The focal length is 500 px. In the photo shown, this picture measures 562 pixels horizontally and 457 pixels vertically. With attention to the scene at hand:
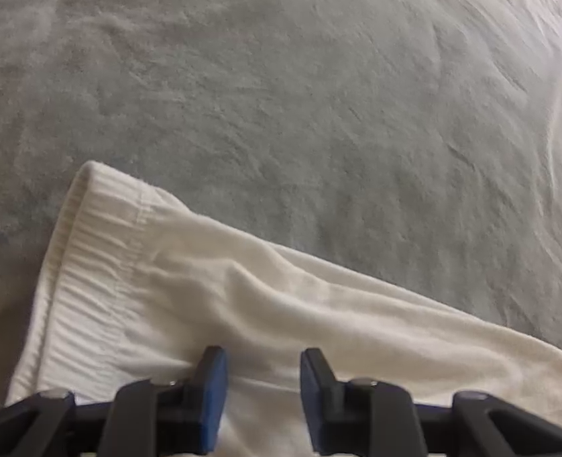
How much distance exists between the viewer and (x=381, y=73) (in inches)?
11.51

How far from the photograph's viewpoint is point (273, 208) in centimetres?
20.6

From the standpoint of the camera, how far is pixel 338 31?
0.292 meters

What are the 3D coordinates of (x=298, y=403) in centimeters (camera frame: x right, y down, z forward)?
(0.6, 5.7, 15.7)

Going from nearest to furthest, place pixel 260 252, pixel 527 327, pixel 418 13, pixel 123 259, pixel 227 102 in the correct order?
1. pixel 123 259
2. pixel 260 252
3. pixel 227 102
4. pixel 527 327
5. pixel 418 13

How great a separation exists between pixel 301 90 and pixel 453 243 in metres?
0.110

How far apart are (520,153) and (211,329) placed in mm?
283

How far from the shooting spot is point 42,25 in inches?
7.56

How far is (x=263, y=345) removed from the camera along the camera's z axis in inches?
6.17

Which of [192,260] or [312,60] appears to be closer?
[192,260]

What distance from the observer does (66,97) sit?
0.181 meters

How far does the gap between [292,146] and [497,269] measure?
0.133 metres

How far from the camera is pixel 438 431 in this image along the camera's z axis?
93mm

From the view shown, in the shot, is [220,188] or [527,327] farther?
[527,327]

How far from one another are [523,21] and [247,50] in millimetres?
450

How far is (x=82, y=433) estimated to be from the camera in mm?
84

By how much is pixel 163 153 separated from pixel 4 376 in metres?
0.102

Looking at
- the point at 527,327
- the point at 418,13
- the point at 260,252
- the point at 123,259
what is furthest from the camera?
the point at 418,13

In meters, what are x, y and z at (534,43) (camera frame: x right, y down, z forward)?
(0.294, -0.213, 0.500)

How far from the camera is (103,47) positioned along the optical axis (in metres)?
0.202

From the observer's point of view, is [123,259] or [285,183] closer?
[123,259]

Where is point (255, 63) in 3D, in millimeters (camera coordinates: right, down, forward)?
(-12, -82, 242)

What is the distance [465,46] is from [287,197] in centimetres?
26.7
